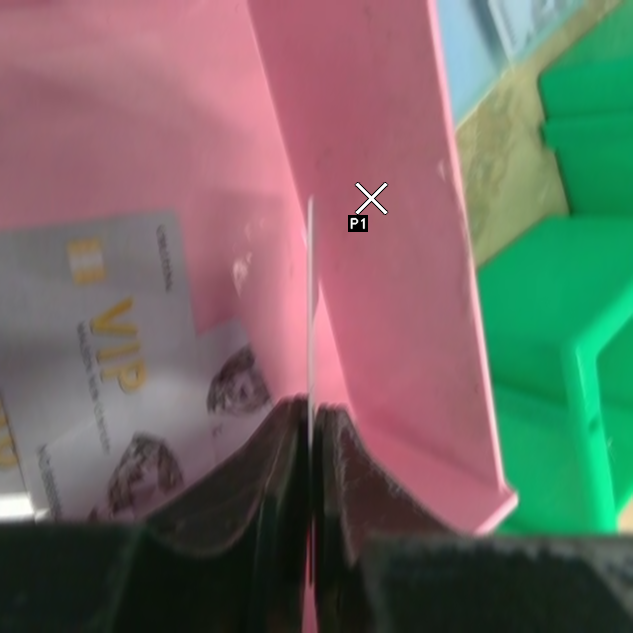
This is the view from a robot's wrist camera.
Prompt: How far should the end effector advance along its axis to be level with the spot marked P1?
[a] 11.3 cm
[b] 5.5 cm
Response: b

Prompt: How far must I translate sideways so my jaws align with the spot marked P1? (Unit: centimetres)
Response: Right by 1.5 cm.

